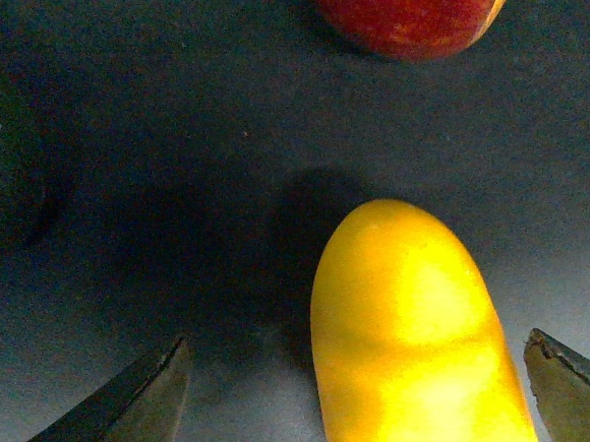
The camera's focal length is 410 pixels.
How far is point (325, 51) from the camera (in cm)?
17.1
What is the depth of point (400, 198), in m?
0.165
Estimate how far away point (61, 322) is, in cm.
15.4
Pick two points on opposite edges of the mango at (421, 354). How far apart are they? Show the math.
Actual size ≈ 5.1 cm
Opposite edges: (317, 383), (502, 332)
Apparent size = √((502 - 317)² + (383 - 332)²) = 192 px
